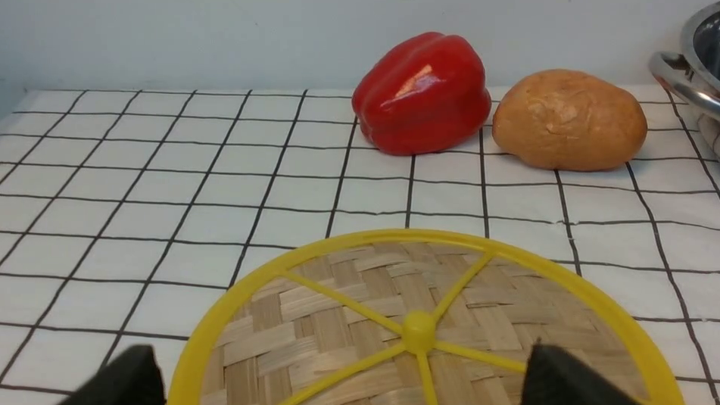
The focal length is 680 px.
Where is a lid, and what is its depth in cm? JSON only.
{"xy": [371, 298], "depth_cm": 32.0}
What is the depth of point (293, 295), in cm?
33.6
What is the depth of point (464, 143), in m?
0.478
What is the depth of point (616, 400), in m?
0.095
